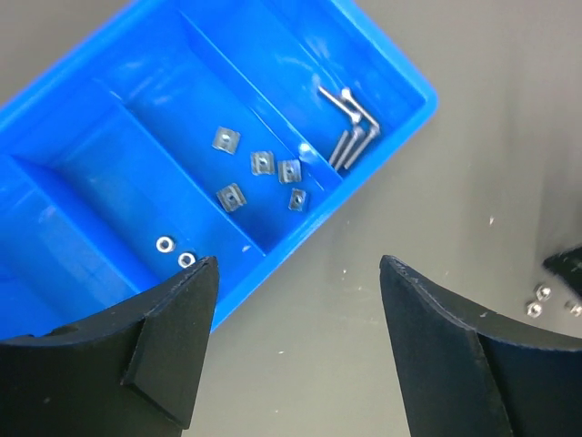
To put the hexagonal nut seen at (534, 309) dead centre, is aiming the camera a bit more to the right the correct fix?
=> yes
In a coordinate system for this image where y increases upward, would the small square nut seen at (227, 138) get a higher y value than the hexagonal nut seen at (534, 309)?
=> yes
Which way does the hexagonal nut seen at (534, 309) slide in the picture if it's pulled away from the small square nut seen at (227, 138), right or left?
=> right
